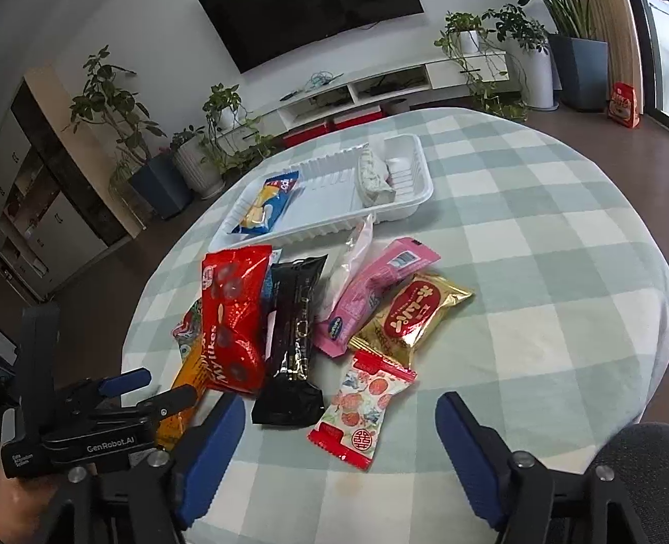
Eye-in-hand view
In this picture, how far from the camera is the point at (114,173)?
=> Somewhere near 2.263 m.
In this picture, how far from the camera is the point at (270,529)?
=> Somewhere near 0.140 m.
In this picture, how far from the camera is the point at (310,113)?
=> Somewhere near 2.054 m.
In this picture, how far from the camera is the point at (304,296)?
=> Somewhere near 0.231 m.
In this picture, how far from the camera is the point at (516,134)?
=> Somewhere near 0.379 m.
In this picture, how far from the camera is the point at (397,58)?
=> Somewhere near 1.795 m.
